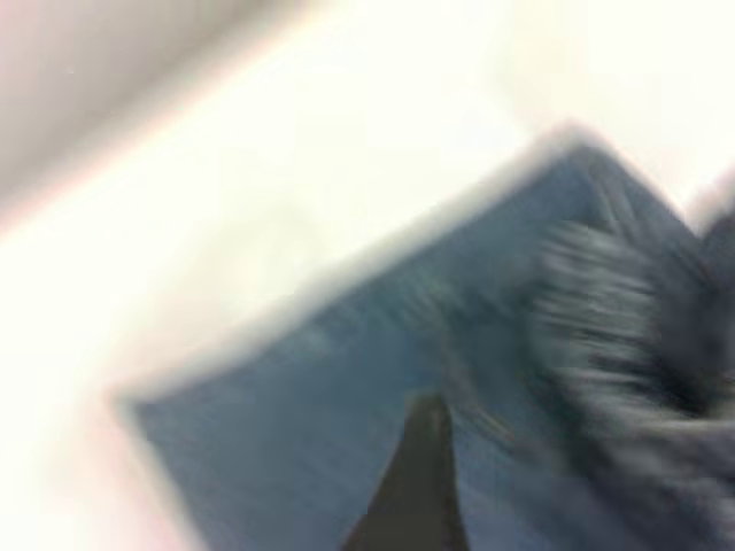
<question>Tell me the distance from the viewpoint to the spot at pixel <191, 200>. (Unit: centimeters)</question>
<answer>That's 46.1 cm.</answer>
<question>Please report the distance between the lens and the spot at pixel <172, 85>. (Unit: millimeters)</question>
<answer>I'd estimate 506 mm.</answer>
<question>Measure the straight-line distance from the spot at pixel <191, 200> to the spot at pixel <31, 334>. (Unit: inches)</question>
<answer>Best guess: 5.0 in.</answer>
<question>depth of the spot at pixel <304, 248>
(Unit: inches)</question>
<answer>Around 17.2 in.</answer>
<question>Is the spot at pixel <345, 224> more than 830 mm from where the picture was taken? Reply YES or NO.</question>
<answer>NO.</answer>
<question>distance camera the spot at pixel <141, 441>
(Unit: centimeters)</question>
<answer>Somewhere near 39.2 cm.</answer>
